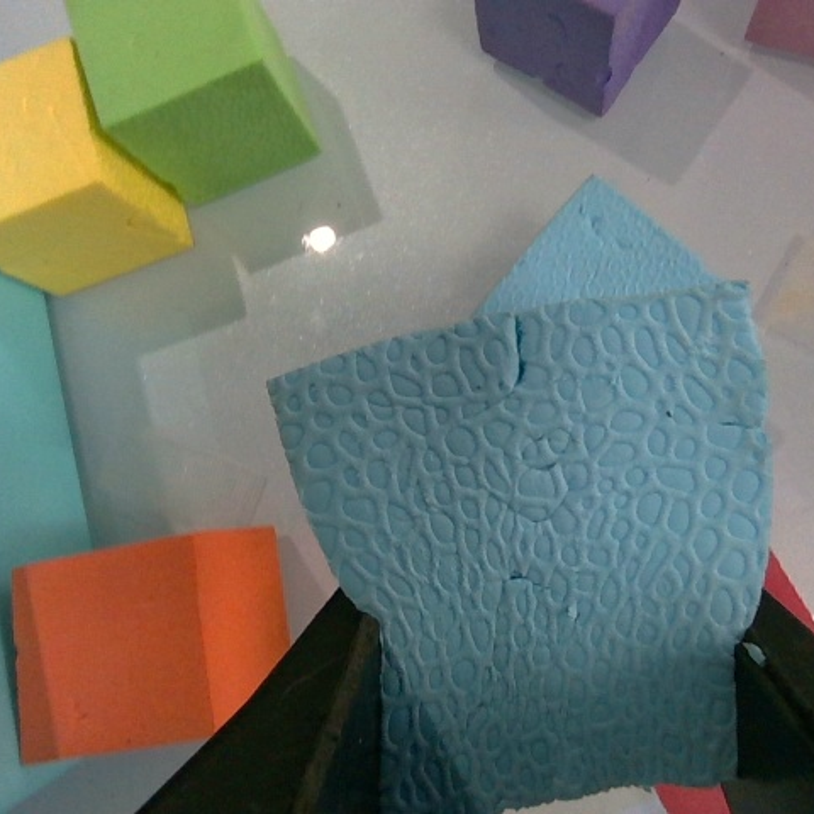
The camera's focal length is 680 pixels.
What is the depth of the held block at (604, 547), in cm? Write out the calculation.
Physical size ≈ 5.1 cm
Edges: (340, 584), (770, 524)
Size in pixels = √((770 − 340)² + (584 − 524)²) = 434 px
Distance from the camera = focal length × physical size ÷ size in pixels = 680 × 5.1 ÷ 434 = 8.0 cm
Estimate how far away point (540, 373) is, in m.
0.079
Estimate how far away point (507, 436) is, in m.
0.079
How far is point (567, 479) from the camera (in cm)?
7.9
